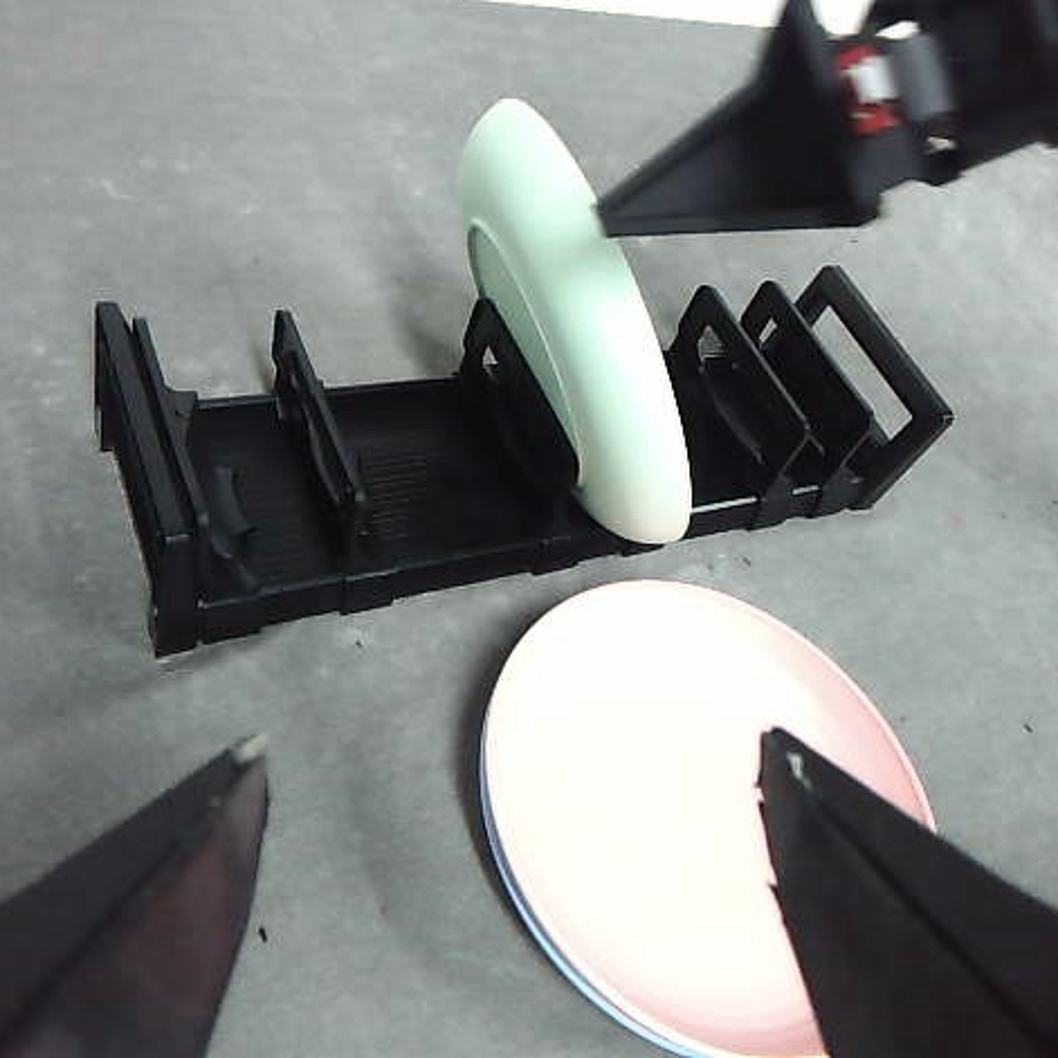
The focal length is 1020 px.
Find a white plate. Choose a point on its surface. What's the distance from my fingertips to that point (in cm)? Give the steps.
Where the fingertips would meet: at (523, 765), depth ≈ 12.3 cm
White plate: at (560, 284), depth ≈ 35.5 cm
Forward = object depth − fingertip depth = 35.5 − 12.3 = 23.2 cm
Right of the fingertips ≈ 1.5 cm
Down from the fingertips ≈ -11.2 cm
Straight-line distance = √(forward² + right² + down²) = √(23.2² + 1.5² + (-11.2)²) = 25.8 cm
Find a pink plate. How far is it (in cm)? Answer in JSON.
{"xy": [636, 699], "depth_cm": 45.8}
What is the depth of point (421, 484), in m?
0.489
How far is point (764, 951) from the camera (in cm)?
40.4
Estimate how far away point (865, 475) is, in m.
0.567
